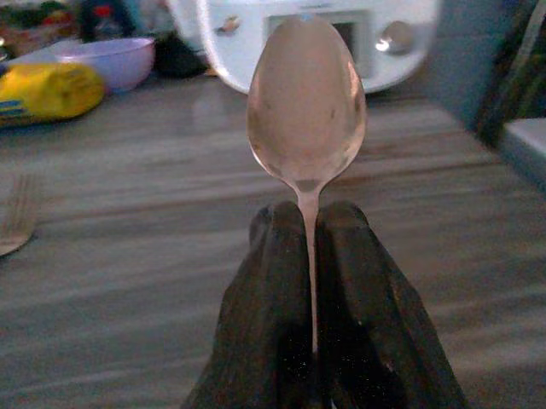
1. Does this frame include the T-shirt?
no
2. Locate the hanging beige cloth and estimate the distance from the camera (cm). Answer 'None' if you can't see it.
None
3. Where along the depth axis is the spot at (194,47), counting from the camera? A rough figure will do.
roughly 59 centimeters
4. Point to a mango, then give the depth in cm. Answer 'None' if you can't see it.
None
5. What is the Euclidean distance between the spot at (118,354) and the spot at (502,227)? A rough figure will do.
roughly 22 centimeters
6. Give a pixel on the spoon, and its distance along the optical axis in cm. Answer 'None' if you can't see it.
(306,102), 12 centimeters
